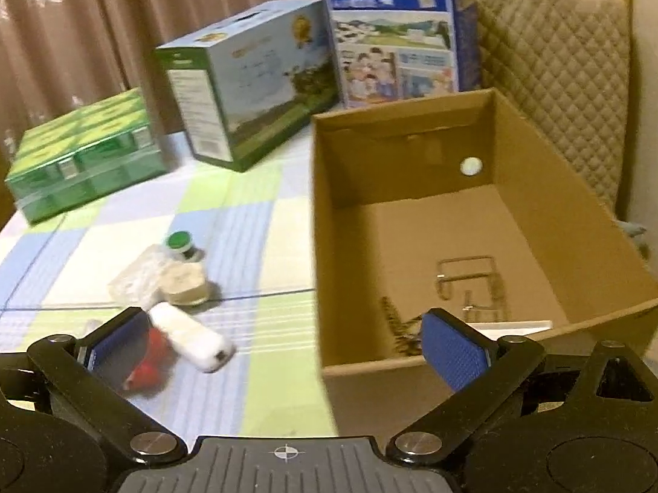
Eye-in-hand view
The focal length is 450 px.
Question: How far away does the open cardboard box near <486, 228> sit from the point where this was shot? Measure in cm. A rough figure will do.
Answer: Around 47cm

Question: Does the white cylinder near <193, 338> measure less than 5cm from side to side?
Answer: Yes

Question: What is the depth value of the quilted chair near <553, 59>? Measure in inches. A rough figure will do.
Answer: Around 27in

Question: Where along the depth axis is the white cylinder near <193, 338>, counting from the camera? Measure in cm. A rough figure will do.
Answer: Around 41cm

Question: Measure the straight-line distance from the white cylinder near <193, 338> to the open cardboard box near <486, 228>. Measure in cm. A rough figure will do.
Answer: Around 33cm

